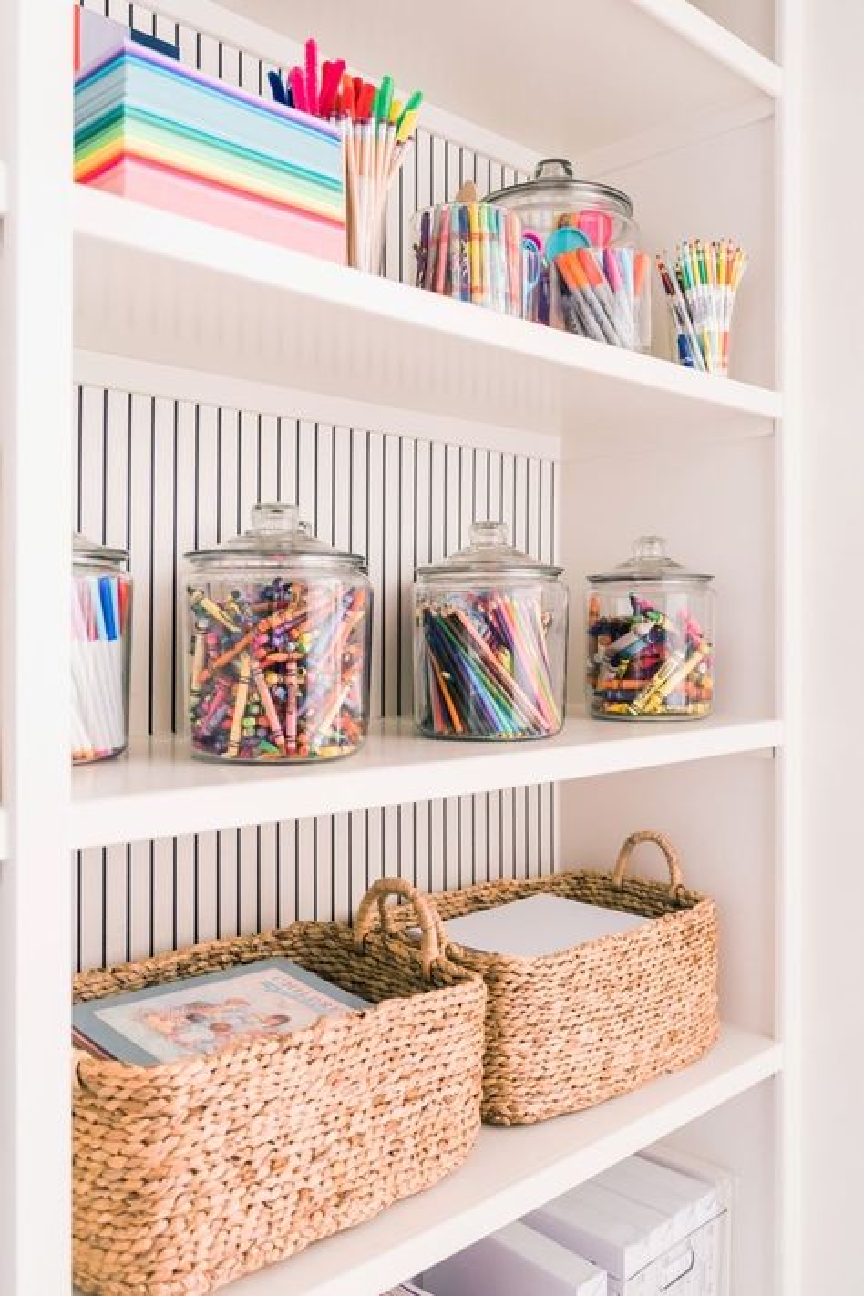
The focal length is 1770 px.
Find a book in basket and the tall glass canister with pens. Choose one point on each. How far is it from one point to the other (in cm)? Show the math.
Book in basket: at (208, 1012), depth ≈ 161.8 cm
Tall glass canister with pens: at (489, 642), depth ≈ 181.0 cm
Offset across the image ≈ 43.0 cm
Depth offset = 181.0 − 161.8 = 19.2 cm
Distance = √(offset across the image² + depth offset²) = √(43.0² + 19.2²) = 47.1 cm
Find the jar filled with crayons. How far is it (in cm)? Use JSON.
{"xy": [277, 644], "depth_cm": 160.0}
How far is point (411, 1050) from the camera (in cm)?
158.7
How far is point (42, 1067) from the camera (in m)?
1.317
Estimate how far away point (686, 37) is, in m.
1.881
